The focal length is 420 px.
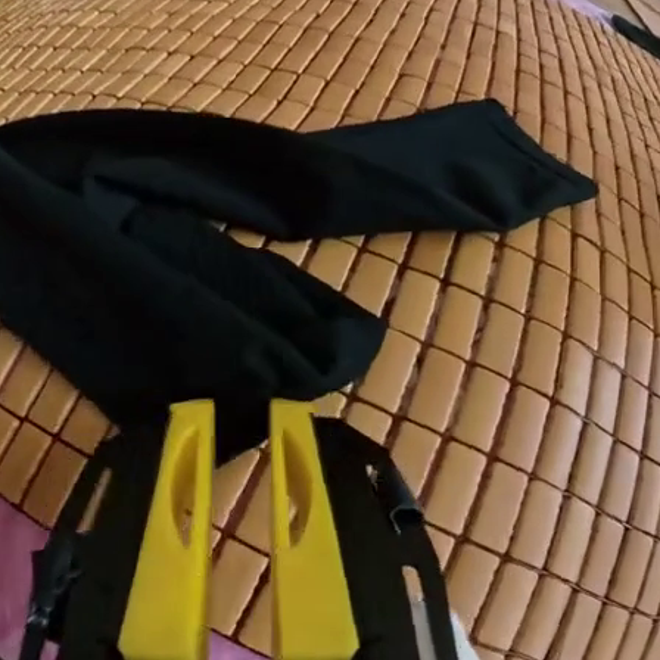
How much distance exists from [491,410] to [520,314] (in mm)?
51

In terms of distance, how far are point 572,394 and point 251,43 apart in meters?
0.305

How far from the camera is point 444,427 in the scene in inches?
6.41

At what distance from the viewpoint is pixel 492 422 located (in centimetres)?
16.6

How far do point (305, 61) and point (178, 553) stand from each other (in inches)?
12.08

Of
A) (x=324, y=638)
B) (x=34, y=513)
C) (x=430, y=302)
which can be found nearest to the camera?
(x=324, y=638)

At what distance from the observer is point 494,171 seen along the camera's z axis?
22.7 cm

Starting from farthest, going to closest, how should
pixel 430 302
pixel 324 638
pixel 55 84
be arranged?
1. pixel 55 84
2. pixel 430 302
3. pixel 324 638

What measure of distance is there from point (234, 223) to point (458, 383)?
125 mm

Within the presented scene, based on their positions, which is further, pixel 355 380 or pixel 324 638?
pixel 355 380

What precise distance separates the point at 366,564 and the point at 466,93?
302 mm

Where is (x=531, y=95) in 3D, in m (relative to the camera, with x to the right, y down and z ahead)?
(0.158, -0.180, 0.281)

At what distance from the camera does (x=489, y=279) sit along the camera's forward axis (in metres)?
0.196

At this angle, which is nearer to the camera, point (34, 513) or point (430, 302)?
point (34, 513)

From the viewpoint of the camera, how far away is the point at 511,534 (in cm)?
14.8

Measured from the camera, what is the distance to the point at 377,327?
17.5 centimetres

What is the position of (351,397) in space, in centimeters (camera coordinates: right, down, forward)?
(0.9, 2.6, 16.5)

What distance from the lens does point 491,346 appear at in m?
0.180

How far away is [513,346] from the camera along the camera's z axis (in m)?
0.182

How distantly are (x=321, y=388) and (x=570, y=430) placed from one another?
11.4 centimetres

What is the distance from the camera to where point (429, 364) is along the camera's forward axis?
0.173 meters

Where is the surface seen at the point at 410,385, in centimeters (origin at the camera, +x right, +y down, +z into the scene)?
(3.3, 2.2, 16.9)
